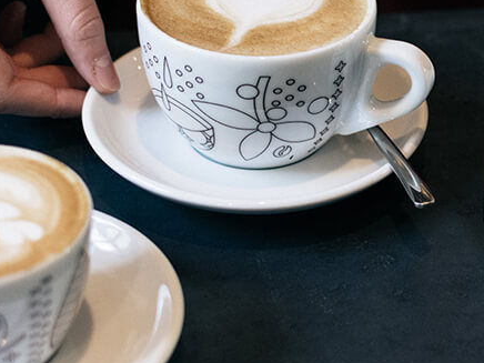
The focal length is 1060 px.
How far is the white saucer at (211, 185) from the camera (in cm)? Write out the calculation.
Edge pixels: (80, 118), (421, 142)
True size ≈ 21.2 cm
Size in the image = sqrt((421 - 80)^2 + (142 - 118)^2) = 342 px
Distance from the camera = focal length * true size / size in the image = 1060 * 21.2 / 342 = 65.7 cm
